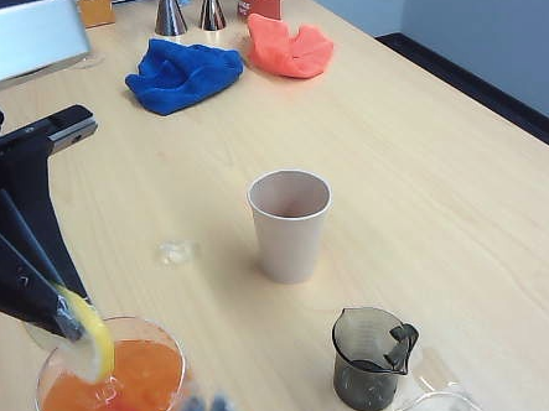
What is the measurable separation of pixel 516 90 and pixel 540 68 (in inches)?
6.28

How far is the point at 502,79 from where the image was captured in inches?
90.92

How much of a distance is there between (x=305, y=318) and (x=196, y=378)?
0.368 feet

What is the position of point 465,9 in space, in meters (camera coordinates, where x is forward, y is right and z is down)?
(2.364, 0.798, -0.823)

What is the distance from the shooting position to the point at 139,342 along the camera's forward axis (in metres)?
0.284

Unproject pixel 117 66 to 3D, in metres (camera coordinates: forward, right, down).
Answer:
(0.918, -0.259, -0.230)

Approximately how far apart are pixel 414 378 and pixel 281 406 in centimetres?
11.3

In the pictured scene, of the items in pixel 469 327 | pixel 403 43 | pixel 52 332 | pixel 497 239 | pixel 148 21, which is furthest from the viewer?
pixel 403 43

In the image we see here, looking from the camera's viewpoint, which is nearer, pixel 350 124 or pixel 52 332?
pixel 52 332

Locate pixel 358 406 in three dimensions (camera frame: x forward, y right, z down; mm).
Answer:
(448, 66, 157)

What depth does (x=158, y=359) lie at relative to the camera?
0.276 metres

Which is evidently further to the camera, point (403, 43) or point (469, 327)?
point (403, 43)

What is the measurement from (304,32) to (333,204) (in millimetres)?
450

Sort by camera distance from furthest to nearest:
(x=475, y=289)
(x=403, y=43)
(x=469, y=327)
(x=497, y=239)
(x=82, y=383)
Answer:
(x=403, y=43), (x=497, y=239), (x=475, y=289), (x=469, y=327), (x=82, y=383)

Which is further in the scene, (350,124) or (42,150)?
(350,124)

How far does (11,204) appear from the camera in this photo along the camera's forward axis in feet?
0.785

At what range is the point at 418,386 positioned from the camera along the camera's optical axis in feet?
1.540

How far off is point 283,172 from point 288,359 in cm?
17.0

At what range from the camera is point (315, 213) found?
54.0cm

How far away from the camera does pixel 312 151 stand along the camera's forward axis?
2.382 ft

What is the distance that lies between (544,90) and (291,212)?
1.919 m

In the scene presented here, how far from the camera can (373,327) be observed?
455mm

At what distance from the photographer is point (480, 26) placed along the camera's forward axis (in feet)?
7.627
